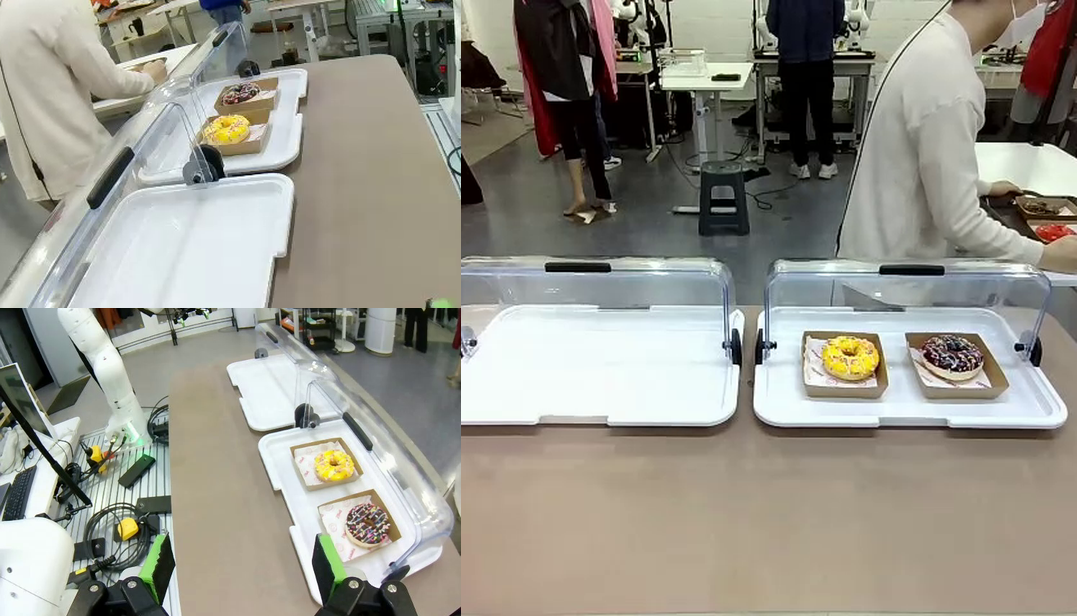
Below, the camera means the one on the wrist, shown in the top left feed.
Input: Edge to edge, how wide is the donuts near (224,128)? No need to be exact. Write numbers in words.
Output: ninety-five millimetres
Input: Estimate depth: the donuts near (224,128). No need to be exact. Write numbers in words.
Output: seven hundred ninety-four millimetres
